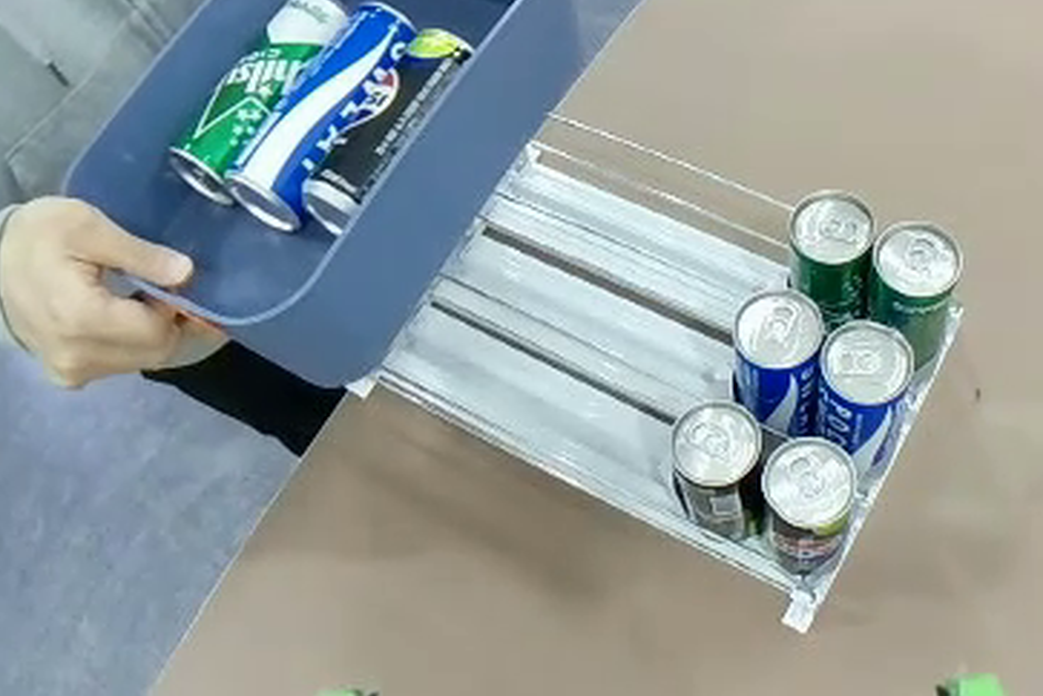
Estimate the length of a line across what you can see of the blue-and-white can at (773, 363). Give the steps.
Actual size: about 4.5 cm
Edges: (736, 363), (817, 363)
Size in the image = 817 - 736 = 81 px
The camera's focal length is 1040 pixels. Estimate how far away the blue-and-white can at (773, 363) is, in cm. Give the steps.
Distance = focal length * actual size / size in the image = 1040 * 4.5 / 81 = 57.8 cm
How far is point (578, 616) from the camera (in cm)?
66.3
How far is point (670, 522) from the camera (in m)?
0.68
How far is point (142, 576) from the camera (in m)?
1.65
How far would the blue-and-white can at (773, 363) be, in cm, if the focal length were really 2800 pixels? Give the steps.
Distance = focal length * actual size / size in the image = 2800 * 4.5 / 81 = 155.6 cm
